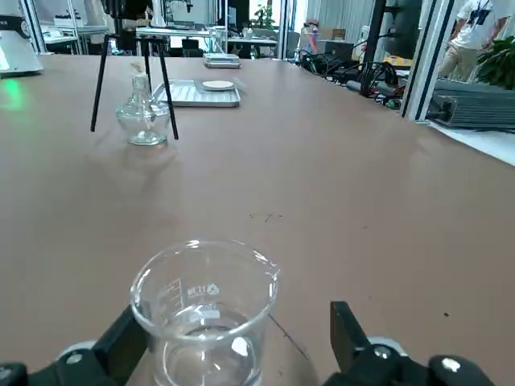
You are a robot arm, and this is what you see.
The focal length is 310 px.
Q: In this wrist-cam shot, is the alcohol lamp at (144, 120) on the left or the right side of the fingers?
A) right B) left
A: B)
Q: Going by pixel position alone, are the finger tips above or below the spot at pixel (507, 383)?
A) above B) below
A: A)
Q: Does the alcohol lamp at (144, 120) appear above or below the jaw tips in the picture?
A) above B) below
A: A)
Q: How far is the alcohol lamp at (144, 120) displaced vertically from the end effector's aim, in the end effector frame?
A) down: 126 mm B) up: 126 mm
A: B)
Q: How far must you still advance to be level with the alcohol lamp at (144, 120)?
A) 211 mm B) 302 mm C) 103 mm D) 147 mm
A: B)
